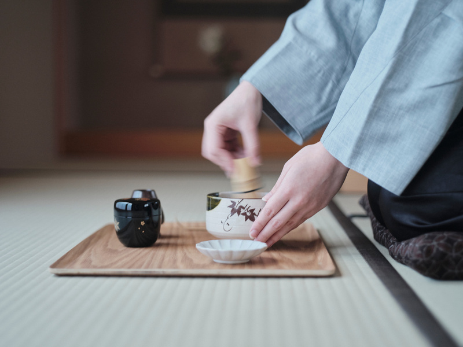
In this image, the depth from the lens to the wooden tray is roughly 0.944 m.
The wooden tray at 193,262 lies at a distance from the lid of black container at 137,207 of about 0.130 m.
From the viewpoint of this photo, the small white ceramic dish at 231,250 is 0.908 m away.
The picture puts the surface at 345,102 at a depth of 0.974 m.
